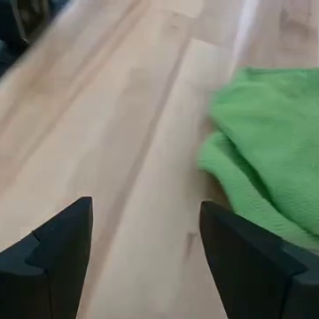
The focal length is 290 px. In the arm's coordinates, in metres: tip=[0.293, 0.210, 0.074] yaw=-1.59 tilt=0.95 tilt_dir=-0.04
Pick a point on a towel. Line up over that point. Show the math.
Towel: pixel (315, 152)
Spot straight below the gripper: (133, 263)
Error right in the image ≈ 0.131 m
Error up in the image ≈ 0.074 m
Image right, in the arm's axes = (cos(yaw), sin(yaw)) = (cos(-1.59), sin(-1.59)) = (-0.019, -1.000)
Image up, in the arm's axes = (-sin(yaw), cos(yaw)) = (1.000, -0.019)
Move = error right × image right + error up × image up = 0.131 × (-0.019, -1.000) + 0.074 × (1.000, -0.019) = (0.072, -0.132) m
New position = tip + move = (0.293, 0.210) + (0.072, -0.132) = (0.365, 0.078) m
Distance to move = √(0.072² + (-0.132)²) = 0.150 m
Lined up before the move (within 0.02 m)? 0.150 ≥ 0.02, so no
